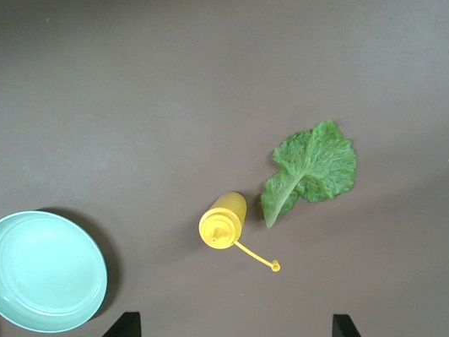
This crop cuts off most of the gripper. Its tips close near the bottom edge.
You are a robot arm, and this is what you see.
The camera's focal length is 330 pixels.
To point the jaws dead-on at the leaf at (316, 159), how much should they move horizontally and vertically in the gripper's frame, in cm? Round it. right by 9 cm, up by 9 cm
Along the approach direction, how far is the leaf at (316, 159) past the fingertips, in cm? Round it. roughly 32 cm
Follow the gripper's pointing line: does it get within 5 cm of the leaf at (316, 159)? no
